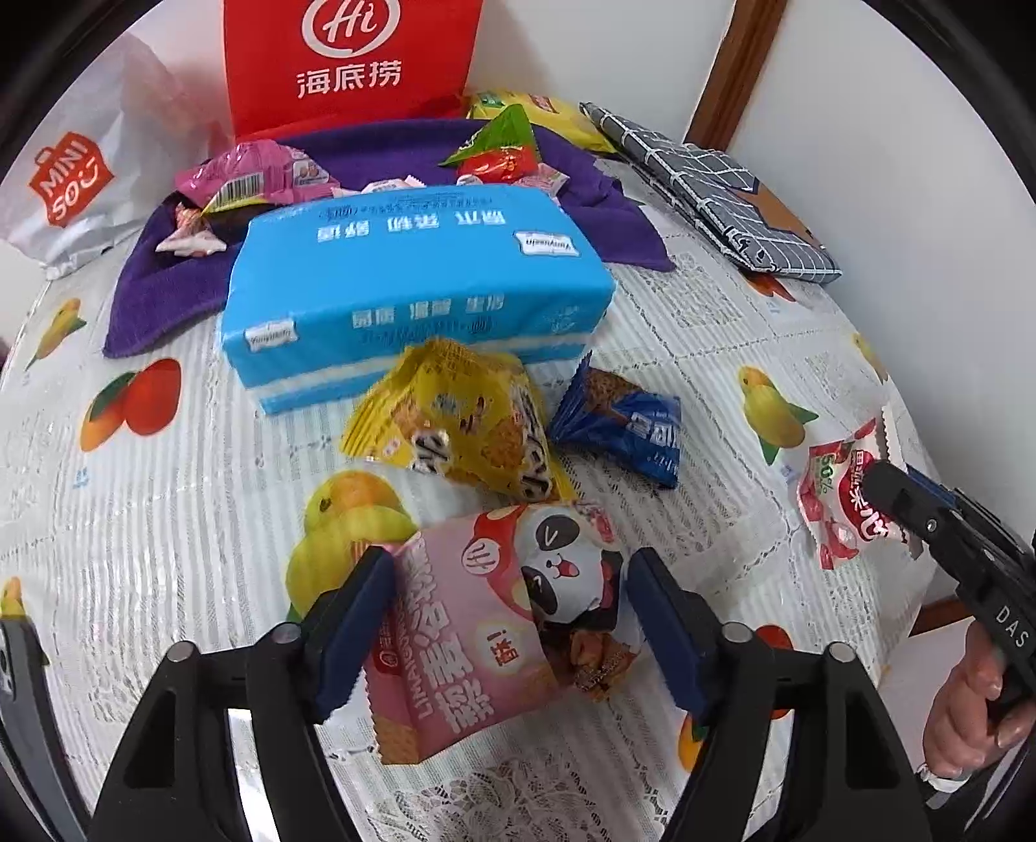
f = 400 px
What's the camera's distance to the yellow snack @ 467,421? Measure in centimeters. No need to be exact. The yellow snack @ 467,421 sits about 12 centimeters away.
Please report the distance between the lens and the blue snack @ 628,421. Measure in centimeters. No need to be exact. The depth is 16 centimeters.
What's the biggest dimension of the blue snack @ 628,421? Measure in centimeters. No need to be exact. Probably 6 centimeters.
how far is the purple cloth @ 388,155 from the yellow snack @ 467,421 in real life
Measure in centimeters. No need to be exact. Estimated: 32 centimeters.
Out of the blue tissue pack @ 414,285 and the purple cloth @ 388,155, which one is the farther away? The purple cloth, I'd say.
